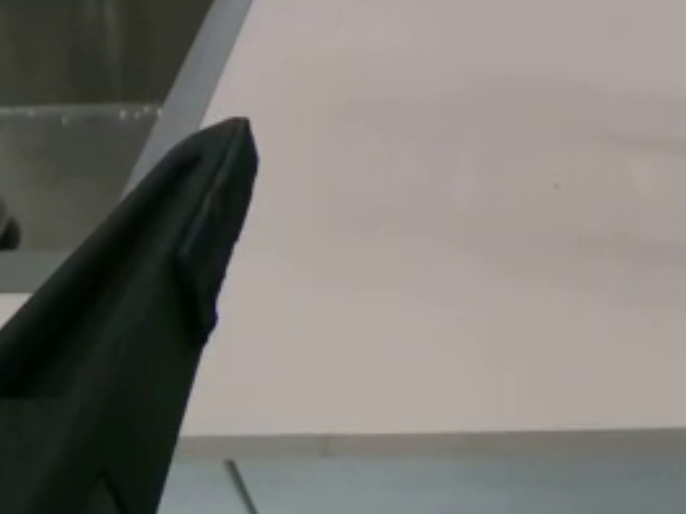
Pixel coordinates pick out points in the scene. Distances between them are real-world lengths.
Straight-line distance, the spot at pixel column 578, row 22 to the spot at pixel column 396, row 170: 15.4 centimeters.
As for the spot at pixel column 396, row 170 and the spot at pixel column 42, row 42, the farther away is the spot at pixel column 42, row 42.
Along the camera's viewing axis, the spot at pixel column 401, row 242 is 36.8 centimeters out.
